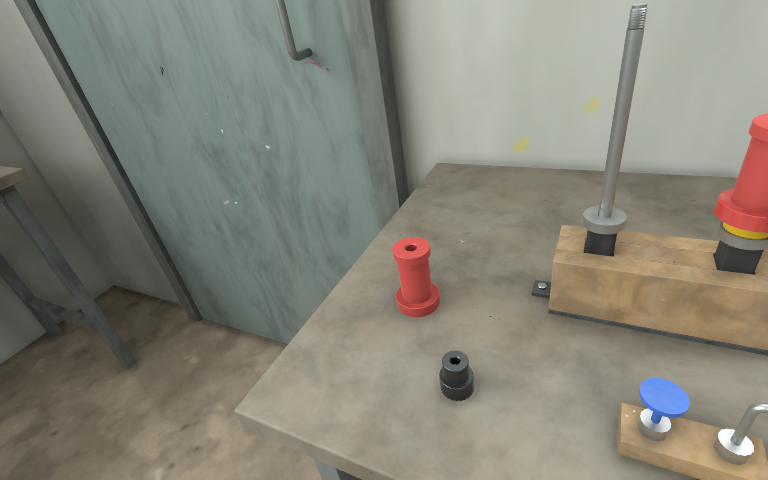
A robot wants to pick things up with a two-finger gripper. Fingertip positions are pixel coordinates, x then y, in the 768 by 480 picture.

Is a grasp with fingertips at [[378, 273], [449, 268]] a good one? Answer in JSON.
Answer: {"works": true}

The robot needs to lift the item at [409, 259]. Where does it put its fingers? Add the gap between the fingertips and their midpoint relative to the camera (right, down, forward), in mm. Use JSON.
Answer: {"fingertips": [[386, 274], [440, 267]], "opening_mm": 62, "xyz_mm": [34, 35, 472]}

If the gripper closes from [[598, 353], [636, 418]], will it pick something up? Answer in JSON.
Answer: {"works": false, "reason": "finger_hits_object"}

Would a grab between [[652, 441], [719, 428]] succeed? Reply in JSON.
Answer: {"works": false, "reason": "blocked"}

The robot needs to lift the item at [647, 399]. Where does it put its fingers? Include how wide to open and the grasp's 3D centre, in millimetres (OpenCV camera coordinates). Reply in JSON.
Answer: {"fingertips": [[617, 403], [696, 439]], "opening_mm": 52, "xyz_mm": [204, 136, 312]}

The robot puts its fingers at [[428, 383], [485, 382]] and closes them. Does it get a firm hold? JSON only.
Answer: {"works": true}

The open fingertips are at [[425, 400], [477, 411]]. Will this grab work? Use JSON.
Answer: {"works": false, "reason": "slips"}

